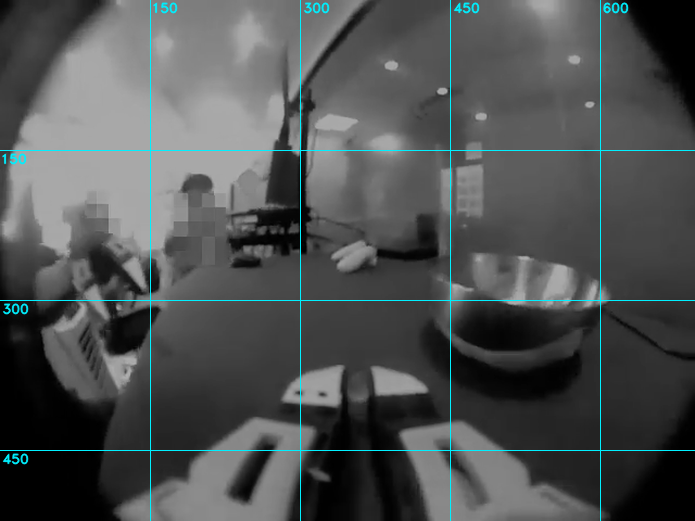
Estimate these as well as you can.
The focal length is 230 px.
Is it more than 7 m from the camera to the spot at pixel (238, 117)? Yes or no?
no

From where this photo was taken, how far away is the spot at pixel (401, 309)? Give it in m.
approx. 0.34 m

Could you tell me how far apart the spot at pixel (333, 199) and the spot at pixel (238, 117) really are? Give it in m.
approx. 3.07 m

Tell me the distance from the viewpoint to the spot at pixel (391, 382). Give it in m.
approx. 0.09 m

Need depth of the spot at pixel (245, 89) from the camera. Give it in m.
approx. 2.59 m

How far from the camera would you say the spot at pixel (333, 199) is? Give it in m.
approx. 1.40 m

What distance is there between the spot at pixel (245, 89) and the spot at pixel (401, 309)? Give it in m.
approx. 4.16 m

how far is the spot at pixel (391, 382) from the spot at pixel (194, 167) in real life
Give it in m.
approx. 4.27 m

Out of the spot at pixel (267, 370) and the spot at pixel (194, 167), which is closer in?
the spot at pixel (267, 370)

